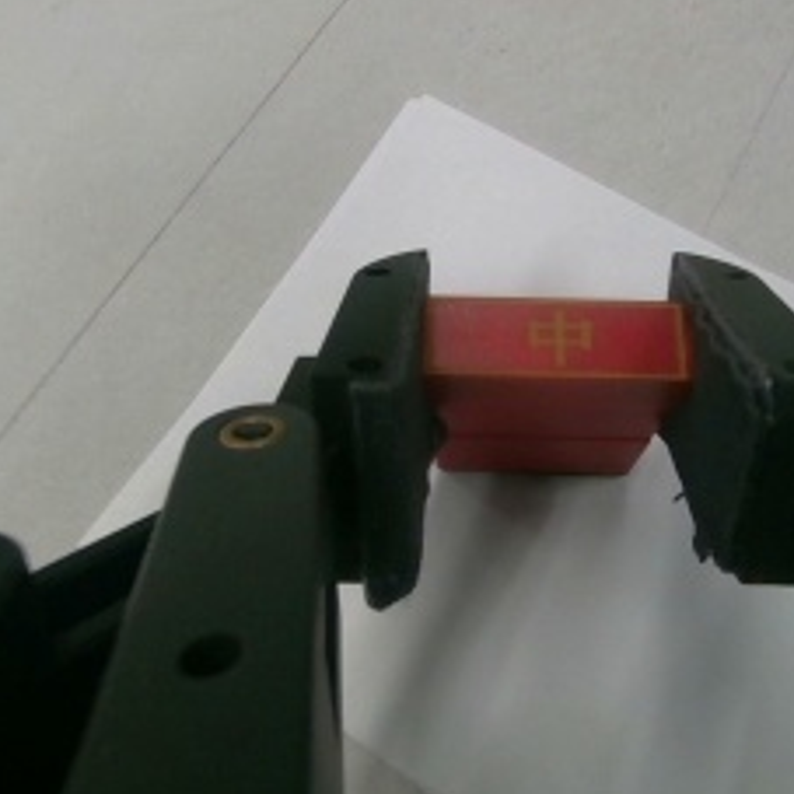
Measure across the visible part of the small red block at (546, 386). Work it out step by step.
Actual size ≈ 3.0 cm
Opposite edges: (435, 386), (680, 386)
Size in pixels = 680 - 435 = 245 px
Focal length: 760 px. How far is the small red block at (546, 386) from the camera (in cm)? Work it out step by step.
Distance from the camera = focal length × actual size / size in pixels = 760 × 3.0 / 245 = 9.3 cm
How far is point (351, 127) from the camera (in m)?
0.153
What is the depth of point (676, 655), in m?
0.120
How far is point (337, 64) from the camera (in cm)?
15.8
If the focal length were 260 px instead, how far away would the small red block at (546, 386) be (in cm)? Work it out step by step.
Distance from the camera = focal length × actual size / size in pixels = 260 × 3.0 / 245 = 3.2 cm
